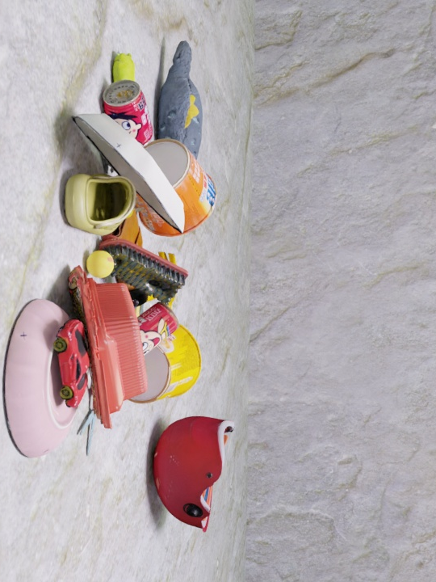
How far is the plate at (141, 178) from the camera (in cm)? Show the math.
Edge pixels: (76, 115), (183, 231)
Actual size ≈ 22.7 cm
Size in the image = √((183 − 76)² + (231 − 115)²) = 158 px
Focal length ≈ 740 px
Distance = focal length × actual size ÷ size in the image = 740 × 22.7 ÷ 158 = 106.3 cm
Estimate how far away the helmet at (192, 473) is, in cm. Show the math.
Edge pixels: (209, 416), (181, 521)
Actual size ≈ 21.8 cm
Size in the image = √((209 − 181)² + (521 − 416)²) = 109 px
Distance = focal length × actual size ÷ size in the image = 740 × 21.8 ÷ 109 = 148.0 cm
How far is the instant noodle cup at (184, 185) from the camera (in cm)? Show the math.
Edge pixels: (173, 139), (173, 236)
Actual size ≈ 17.0 cm
Size in the image = 236 − 139 = 97 px
Distance = focal length × actual size ÷ size in the image = 740 × 17.0 ÷ 97 = 129.7 cm
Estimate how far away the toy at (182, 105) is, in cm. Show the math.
Edge pixels: (184, 40), (178, 141)
Actual size ≈ 20.5 cm
Size in the image = √((184 − 178)² + (141 − 40)²) = 101 px
Distance = focal length × actual size ÷ size in the image = 740 × 20.5 ÷ 101 = 150.2 cm
